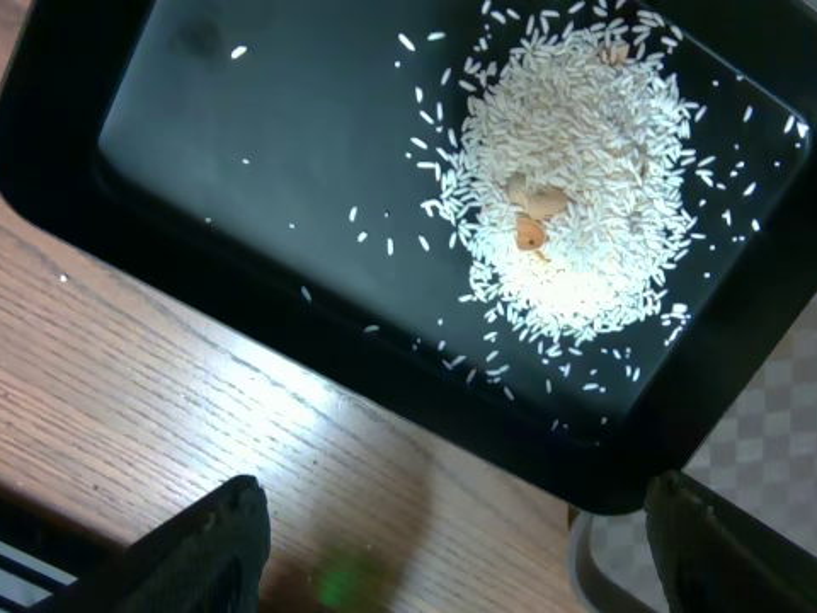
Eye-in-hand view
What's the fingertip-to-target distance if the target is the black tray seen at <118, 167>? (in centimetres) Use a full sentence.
The black tray seen at <118, 167> sits 19.8 centimetres from the gripper's fingertips.
